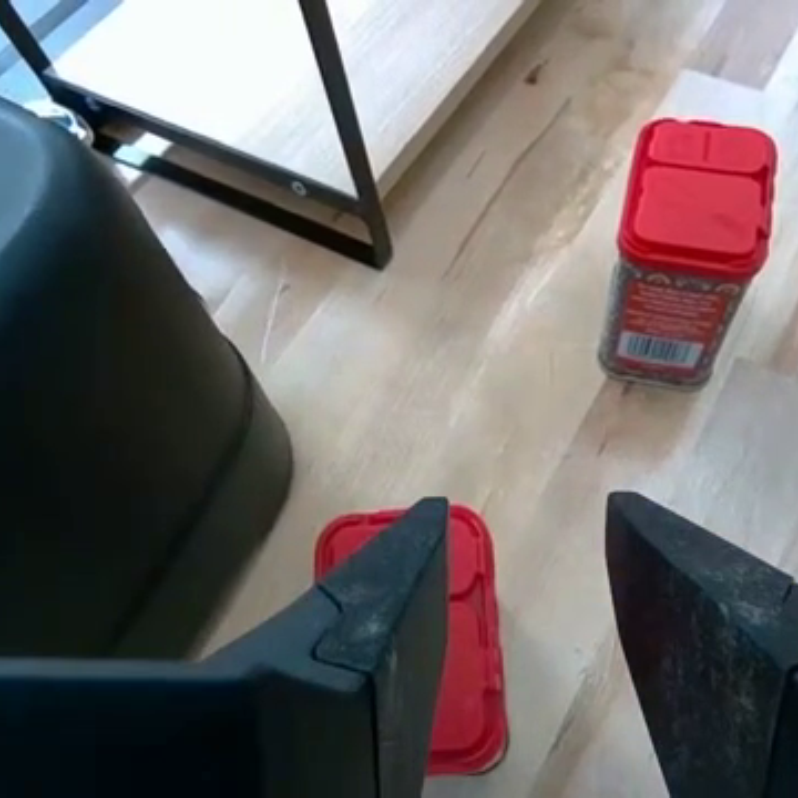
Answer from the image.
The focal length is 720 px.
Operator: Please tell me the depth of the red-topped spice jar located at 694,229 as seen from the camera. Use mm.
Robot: I'd estimate 234 mm.
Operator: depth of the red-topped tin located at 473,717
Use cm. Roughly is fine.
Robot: Estimated at 18 cm.
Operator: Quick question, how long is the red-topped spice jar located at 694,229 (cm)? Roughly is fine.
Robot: Best guess, 10 cm.
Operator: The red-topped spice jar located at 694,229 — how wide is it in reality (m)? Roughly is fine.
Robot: I'd put it at 0.05 m.
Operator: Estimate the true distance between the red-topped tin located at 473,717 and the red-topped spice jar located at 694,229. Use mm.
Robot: That's roughly 164 mm.
